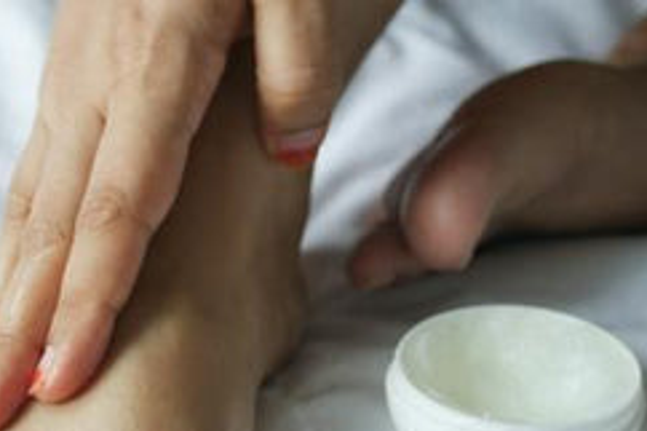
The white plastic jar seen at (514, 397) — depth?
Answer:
Approx. 0.548 meters
